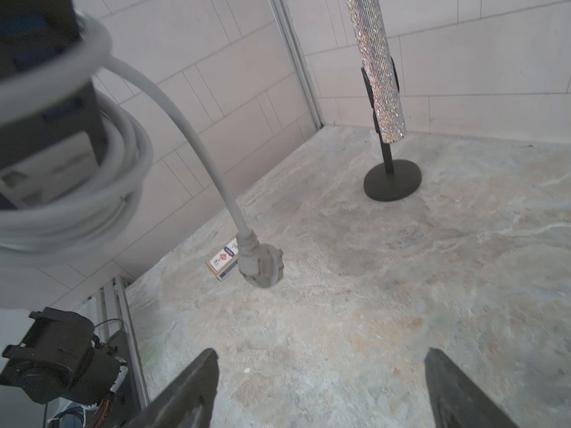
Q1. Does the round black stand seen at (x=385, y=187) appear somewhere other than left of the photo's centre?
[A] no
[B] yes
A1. B

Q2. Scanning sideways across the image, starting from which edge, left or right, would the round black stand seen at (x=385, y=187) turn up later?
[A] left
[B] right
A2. A

